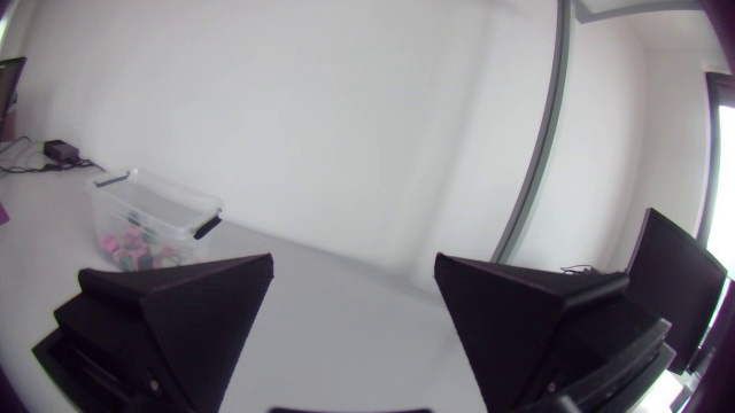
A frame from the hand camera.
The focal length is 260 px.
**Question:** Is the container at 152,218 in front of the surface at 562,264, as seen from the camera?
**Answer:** Yes.

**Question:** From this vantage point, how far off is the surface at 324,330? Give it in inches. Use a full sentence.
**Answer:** Seen from the camera, the surface at 324,330 lies at a depth of 19.0in.

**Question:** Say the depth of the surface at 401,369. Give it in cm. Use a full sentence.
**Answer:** From where the picture was taken, the surface at 401,369 is about 42.7cm away.

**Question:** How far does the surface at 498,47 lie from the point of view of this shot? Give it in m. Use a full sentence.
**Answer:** From the viewpoint of this photo, the surface at 498,47 is 0.743m away.

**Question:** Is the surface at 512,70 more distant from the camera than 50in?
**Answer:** No.

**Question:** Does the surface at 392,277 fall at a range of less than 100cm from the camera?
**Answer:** Yes.

